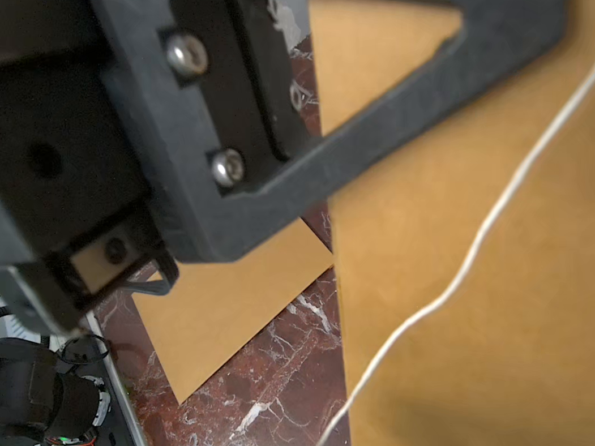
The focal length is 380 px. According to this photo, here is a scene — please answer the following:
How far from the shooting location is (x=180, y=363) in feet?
1.45

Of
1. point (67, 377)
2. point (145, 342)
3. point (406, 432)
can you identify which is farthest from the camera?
point (145, 342)

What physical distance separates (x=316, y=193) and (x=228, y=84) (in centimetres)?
2.8

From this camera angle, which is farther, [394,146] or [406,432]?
[406,432]

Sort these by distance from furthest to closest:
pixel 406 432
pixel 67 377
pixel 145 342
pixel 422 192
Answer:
pixel 145 342
pixel 67 377
pixel 406 432
pixel 422 192

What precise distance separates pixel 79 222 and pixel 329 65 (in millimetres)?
58

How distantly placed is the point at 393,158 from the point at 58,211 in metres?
0.07

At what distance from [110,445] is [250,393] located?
170 millimetres

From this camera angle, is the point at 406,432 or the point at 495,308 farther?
the point at 406,432

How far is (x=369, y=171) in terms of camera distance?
3.44 inches

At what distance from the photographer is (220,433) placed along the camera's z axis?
0.39 metres

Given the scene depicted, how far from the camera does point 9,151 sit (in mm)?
65

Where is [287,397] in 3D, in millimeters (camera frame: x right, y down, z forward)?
(-10, 169, 384)

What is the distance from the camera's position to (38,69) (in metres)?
0.07

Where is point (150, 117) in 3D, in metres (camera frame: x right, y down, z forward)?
(-0.028, -0.019, 0.077)

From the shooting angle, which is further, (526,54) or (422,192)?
(422,192)

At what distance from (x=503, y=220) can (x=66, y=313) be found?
0.301 ft

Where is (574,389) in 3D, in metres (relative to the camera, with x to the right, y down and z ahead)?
(0.067, 0.038, 0.087)

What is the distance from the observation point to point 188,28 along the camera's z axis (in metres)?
0.07

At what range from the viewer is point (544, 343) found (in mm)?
86

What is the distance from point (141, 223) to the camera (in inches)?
3.58

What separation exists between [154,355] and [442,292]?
447 millimetres

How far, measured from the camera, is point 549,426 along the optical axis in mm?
94
